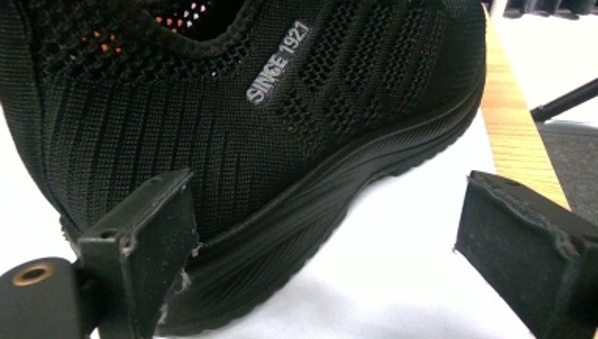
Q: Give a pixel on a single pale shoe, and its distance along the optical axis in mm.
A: not in frame
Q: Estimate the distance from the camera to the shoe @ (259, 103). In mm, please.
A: 118
